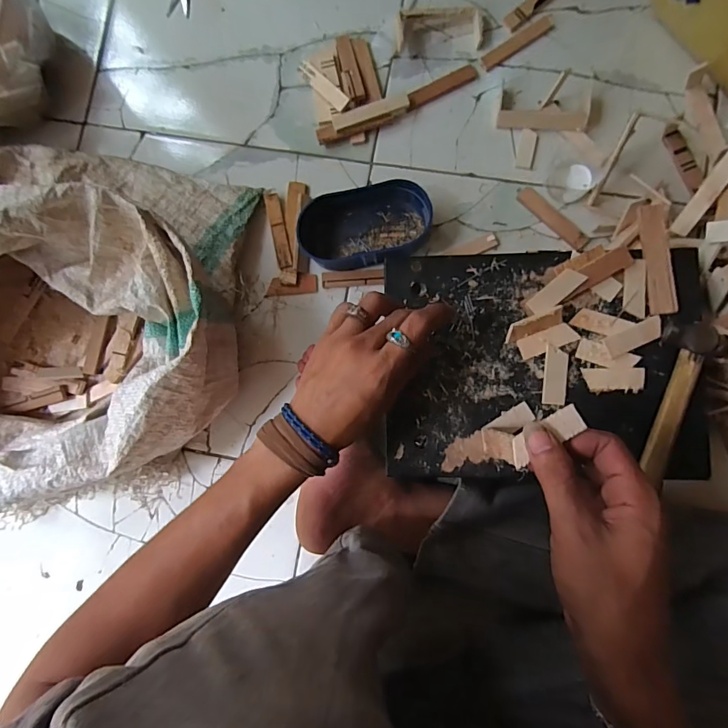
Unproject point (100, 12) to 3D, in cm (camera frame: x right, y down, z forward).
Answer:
(-35.4, -47.3, 58.2)

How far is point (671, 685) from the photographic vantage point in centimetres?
22.6

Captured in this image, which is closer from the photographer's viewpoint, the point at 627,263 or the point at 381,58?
the point at 627,263

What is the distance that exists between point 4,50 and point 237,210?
0.313 m

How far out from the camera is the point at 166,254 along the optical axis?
43.5cm

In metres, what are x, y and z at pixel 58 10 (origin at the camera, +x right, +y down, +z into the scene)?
(-0.408, -0.472, 0.576)

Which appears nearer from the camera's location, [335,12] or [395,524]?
[395,524]

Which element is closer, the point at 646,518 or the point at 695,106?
the point at 646,518

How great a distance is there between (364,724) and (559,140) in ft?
1.945

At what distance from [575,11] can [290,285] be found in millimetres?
488

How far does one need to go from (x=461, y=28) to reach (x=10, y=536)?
0.860 meters

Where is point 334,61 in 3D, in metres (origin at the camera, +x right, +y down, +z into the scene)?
(-0.038, -0.385, 0.550)

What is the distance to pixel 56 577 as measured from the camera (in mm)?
554

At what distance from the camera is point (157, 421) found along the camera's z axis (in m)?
0.439

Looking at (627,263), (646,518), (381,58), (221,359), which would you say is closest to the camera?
(646,518)

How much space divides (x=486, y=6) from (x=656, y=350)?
0.482 m

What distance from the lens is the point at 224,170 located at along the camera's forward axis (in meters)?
0.561

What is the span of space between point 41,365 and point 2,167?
0.816ft

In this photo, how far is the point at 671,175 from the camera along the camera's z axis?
50.3cm

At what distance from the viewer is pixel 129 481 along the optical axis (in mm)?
540

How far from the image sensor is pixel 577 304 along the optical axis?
1.262ft

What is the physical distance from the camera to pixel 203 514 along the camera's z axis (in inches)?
12.67

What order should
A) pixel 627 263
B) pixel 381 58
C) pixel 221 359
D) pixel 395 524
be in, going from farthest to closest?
1. pixel 381 58
2. pixel 221 359
3. pixel 395 524
4. pixel 627 263
